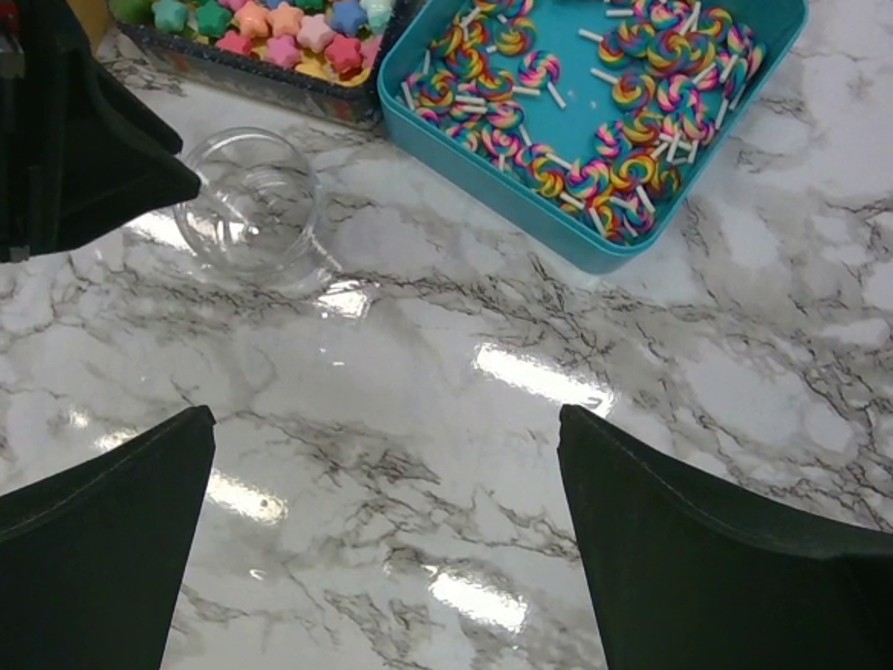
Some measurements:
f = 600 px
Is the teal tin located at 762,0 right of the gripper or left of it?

Right.

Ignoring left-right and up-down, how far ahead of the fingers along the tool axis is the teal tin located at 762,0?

295 mm.

